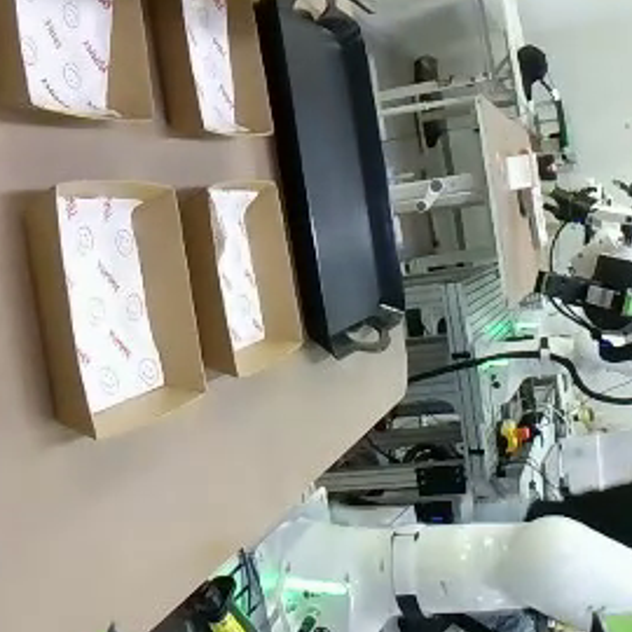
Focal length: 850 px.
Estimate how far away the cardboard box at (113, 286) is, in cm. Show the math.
Actual size ≈ 15.5 cm
Edges: (97, 183), (135, 428)
Size in the image = √((135 - 97)² + (428 - 183)²) = 248 px
Depth = focal length · actual size / size in the image = 850 · 15.5 / 248 = 53.1 cm
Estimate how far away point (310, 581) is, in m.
1.016
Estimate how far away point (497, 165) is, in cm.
232.0
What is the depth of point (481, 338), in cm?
255.3
